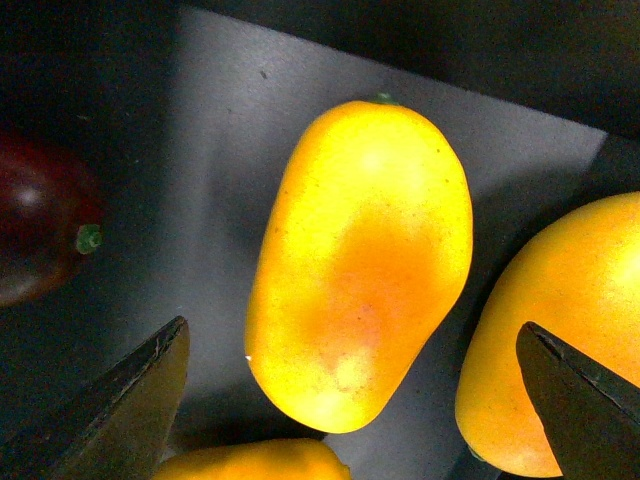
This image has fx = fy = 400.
1. If the orange-yellow mango at (360, 260) were exchanged with the dark red fruit at (35, 230), would the orange-yellow mango at (360, 260) have to travel leftward in the camera's view?
yes
2. To close the gap between the orange-yellow mango at (360, 260) and the dark red fruit at (35, 230) by moving only the orange-yellow mango at (360, 260), which way should the arm slide it in the image, right or left?
left
